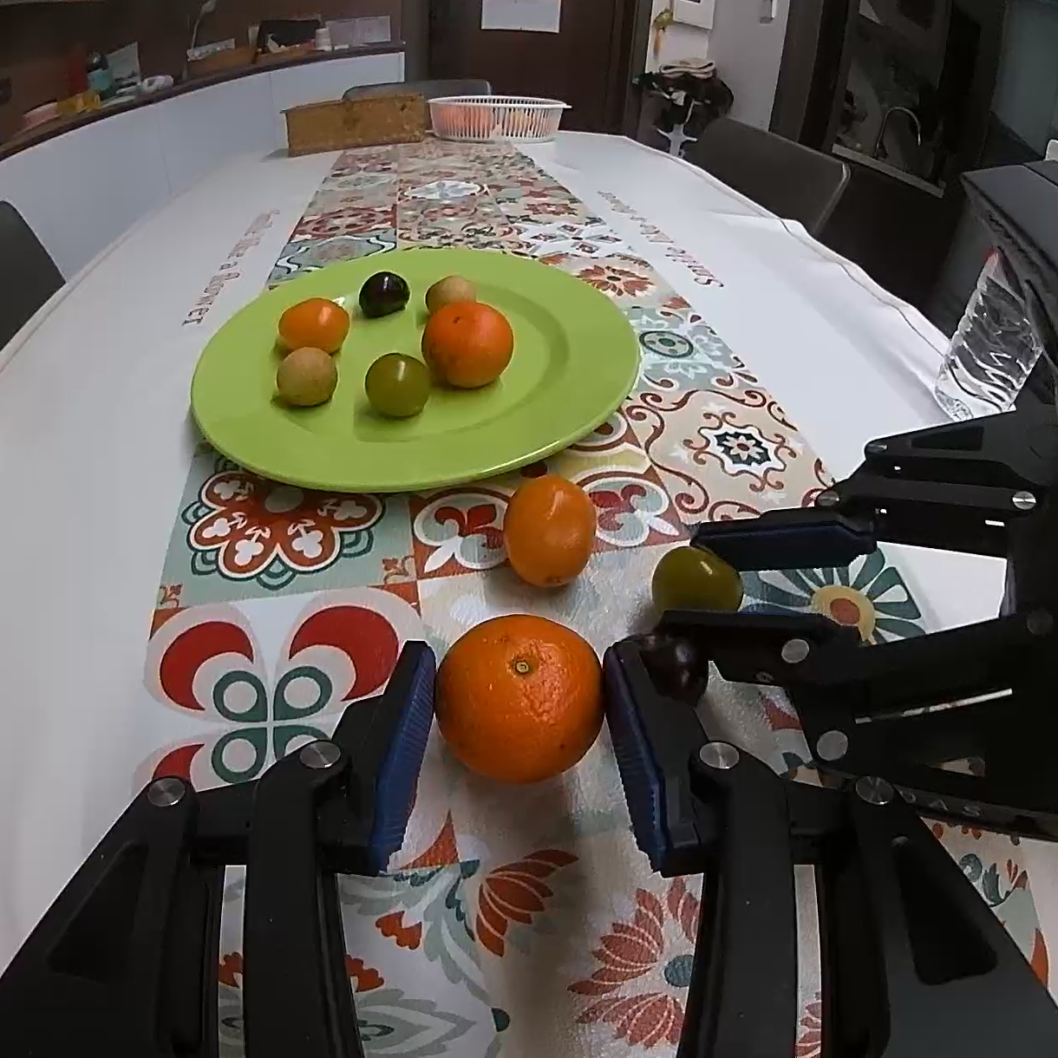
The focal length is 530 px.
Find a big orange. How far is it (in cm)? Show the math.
Location: (469, 339)
Opposite edges: (421, 345), (513, 345)
Apparent size = 513 - 421 = 92 px
True size ≈ 4.0 cm
Depth = focal length · true size / apparent size = 530 · 4.0 / 92 = 23.0 cm
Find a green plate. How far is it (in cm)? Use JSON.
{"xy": [575, 362], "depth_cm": 24.3}
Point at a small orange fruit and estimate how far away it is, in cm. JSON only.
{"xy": [517, 695], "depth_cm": 10.5}
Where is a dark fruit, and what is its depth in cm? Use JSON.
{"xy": [387, 292], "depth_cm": 27.2}
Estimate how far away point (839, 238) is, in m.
1.677
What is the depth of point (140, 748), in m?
0.125
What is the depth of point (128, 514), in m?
0.187
